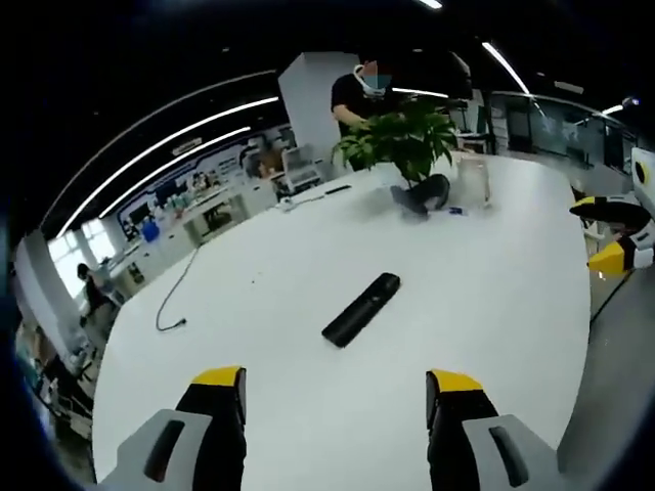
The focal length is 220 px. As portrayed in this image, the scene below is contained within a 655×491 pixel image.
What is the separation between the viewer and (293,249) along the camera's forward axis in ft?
1.835

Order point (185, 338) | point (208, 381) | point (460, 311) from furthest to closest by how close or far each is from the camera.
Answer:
1. point (185, 338)
2. point (460, 311)
3. point (208, 381)

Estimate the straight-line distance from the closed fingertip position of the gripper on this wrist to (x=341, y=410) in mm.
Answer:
138

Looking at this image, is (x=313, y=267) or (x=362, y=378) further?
(x=313, y=267)

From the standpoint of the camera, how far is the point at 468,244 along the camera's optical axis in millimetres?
384

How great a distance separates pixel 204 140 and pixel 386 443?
558.6cm

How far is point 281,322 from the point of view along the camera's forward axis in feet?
1.136

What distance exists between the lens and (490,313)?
247 millimetres

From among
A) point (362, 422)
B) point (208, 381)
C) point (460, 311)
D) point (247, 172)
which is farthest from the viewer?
point (247, 172)

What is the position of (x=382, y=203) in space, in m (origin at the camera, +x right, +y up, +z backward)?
(0.140, 0.202, -0.674)

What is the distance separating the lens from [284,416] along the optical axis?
20.8 centimetres

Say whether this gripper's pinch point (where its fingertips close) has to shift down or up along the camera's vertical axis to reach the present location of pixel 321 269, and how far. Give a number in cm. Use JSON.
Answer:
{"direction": "up", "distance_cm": 4.2}

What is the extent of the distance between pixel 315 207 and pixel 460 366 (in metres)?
0.731

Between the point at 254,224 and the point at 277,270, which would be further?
the point at 254,224

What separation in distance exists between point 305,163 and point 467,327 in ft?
10.041

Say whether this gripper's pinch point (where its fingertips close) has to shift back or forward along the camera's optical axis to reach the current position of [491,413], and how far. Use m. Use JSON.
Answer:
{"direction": "back", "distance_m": 0.070}

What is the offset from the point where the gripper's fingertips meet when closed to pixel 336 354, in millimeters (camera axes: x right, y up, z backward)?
(-1, -68, -148)

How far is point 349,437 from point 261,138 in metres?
5.486

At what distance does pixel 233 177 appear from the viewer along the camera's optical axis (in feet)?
9.537

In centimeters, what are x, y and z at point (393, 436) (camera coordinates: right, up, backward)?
(5.5, -17.4, -16.4)

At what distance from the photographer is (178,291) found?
56.3 cm

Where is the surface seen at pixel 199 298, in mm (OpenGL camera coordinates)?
(-373, -88, -487)

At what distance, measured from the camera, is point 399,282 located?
1.132ft

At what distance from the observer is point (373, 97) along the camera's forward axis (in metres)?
1.090

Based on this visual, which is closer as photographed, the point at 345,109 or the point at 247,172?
the point at 345,109

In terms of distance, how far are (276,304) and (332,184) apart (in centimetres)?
82.8

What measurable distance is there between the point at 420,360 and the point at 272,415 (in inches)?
7.62
